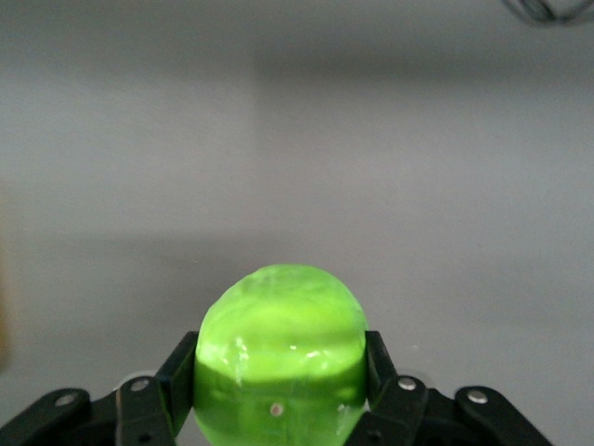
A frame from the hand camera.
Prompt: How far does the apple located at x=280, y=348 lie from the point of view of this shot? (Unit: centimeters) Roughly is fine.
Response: 12 cm

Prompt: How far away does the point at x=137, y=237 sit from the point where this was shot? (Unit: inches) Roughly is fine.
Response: 17 in

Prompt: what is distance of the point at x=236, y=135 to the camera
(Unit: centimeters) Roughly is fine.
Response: 41 cm

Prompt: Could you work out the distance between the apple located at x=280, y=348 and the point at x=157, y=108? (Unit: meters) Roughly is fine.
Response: 0.38 m

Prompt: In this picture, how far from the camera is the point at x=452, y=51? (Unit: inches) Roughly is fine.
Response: 15 in

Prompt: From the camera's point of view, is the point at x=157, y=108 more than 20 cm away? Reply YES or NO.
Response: YES

